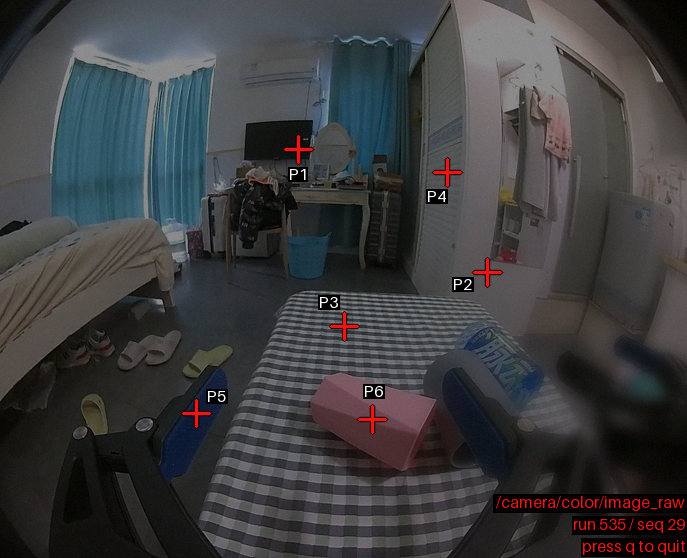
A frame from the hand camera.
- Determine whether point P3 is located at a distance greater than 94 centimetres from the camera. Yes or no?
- no
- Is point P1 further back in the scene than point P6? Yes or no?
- yes
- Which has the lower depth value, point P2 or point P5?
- point P5
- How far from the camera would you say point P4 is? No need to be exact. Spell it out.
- one hundred twenty-nine centimetres
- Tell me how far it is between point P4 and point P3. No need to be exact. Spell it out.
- one hundred thirty-one centimetres
